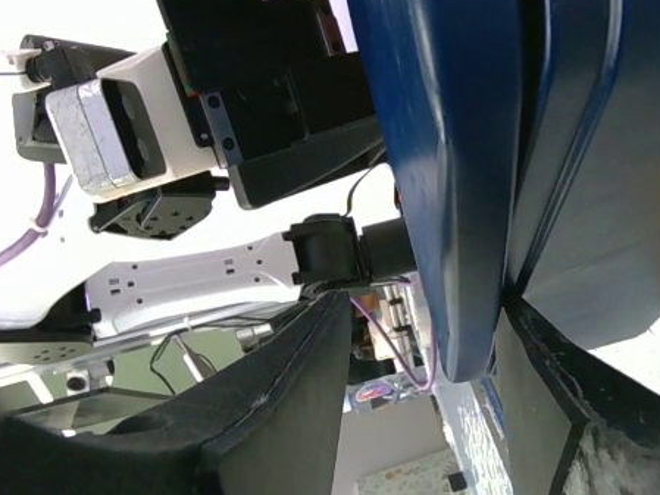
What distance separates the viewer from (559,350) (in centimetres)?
9.8

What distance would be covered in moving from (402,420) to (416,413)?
7.4cm

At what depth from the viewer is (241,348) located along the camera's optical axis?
45.33 inches

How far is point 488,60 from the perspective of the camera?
76 mm

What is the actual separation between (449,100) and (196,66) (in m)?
0.23

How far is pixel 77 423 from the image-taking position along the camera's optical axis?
115.0 cm

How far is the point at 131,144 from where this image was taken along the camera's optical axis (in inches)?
10.43

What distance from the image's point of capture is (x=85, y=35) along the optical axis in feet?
2.79

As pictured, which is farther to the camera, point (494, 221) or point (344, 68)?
point (344, 68)

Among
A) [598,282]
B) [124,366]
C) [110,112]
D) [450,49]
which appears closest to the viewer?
[450,49]

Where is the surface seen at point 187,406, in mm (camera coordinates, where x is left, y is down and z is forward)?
(17, 20, 84)

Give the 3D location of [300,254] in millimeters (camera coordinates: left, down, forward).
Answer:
(28, 7, 667)

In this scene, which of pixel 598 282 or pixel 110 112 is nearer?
pixel 598 282

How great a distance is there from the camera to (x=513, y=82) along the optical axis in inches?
3.05

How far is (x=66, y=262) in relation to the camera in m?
0.49

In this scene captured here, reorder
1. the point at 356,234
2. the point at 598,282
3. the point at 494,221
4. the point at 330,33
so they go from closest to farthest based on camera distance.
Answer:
1. the point at 494,221
2. the point at 598,282
3. the point at 330,33
4. the point at 356,234

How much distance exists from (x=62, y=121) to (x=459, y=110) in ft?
0.69

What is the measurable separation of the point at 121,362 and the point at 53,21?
0.56 m

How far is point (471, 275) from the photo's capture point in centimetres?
11.7

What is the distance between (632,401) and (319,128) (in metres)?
0.26

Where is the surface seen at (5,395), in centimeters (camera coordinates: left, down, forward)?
(57.9, 26.7, 125.6)

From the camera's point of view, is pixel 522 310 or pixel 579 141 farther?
pixel 522 310

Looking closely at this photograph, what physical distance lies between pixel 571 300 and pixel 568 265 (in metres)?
0.02
